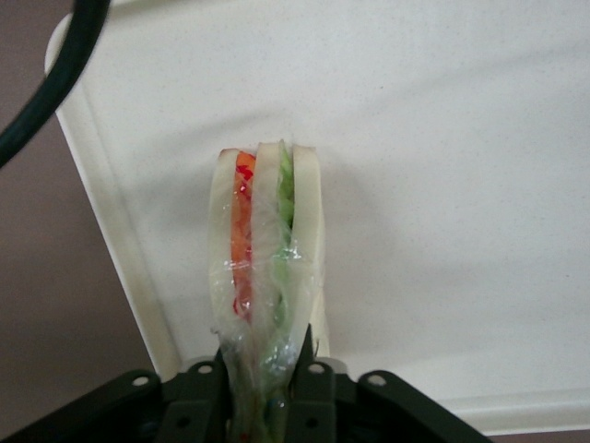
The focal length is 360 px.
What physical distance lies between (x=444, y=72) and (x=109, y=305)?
23.1 centimetres

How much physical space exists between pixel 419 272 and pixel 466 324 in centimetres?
4.3

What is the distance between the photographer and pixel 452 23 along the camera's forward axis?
6.18 inches

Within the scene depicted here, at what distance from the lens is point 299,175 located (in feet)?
0.49

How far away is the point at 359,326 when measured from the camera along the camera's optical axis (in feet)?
0.69

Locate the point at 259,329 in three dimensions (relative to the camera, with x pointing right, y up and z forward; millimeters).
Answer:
(-13, -35, 121)

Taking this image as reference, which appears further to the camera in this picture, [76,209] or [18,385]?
[18,385]

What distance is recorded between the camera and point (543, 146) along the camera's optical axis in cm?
16.9

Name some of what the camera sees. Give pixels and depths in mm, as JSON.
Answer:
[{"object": "sandwich", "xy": [267, 268], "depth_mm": 128}, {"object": "cream tray", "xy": [442, 166], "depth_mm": 177}]

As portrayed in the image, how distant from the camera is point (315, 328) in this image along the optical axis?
0.16 meters

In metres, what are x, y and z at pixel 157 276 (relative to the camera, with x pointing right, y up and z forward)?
(-0.083, -0.030, 0.211)

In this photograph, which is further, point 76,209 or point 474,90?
point 76,209

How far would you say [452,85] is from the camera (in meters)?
0.17

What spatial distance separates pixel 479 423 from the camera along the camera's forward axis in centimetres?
21.8

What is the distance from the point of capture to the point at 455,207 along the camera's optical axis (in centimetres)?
18.2

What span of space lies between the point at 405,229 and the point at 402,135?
4.9 centimetres

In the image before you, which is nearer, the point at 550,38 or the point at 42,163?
the point at 550,38

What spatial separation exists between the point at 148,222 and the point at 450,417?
17.2 cm
